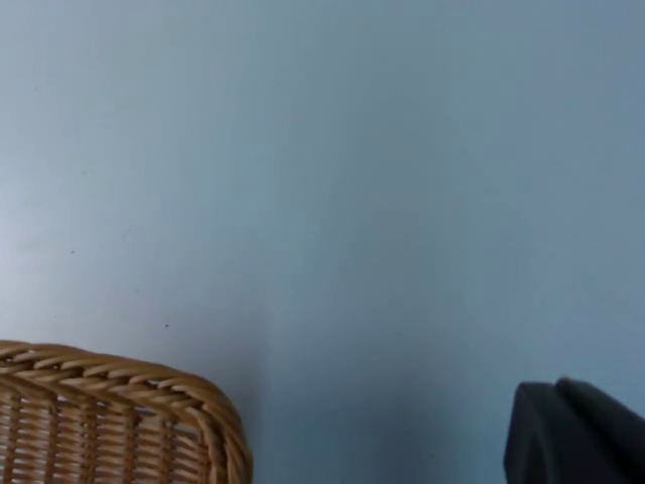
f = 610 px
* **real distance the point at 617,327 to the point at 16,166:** 18.3 inches
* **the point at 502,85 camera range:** 16.9 inches
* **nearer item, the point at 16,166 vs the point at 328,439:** the point at 328,439
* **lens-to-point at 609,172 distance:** 16.1 inches
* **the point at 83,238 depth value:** 19.0 inches
